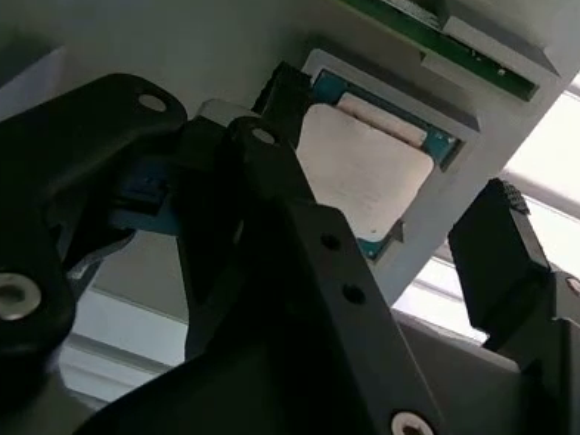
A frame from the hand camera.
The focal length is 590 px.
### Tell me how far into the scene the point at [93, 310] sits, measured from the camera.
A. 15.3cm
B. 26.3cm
B.

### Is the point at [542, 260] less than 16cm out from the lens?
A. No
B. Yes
B.

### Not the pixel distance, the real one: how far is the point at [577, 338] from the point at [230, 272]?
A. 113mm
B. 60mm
B.

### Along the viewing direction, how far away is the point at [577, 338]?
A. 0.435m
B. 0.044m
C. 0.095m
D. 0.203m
C.

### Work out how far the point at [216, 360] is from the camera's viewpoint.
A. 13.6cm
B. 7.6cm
B.

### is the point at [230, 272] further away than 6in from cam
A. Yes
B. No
B.

